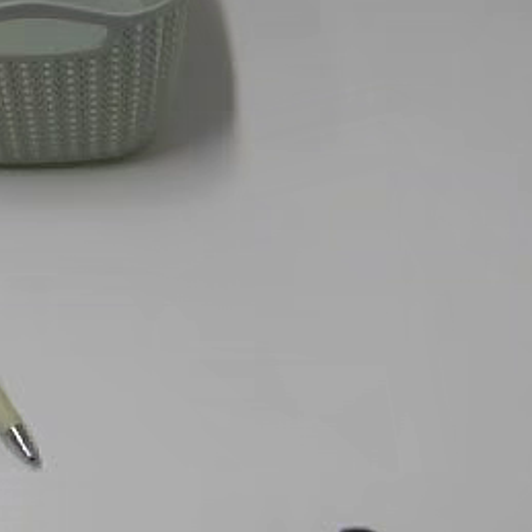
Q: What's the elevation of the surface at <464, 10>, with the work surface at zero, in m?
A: around 0.000 m
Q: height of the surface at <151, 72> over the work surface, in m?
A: around 0.055 m
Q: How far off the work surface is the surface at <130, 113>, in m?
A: around 0.034 m
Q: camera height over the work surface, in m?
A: around 0.336 m
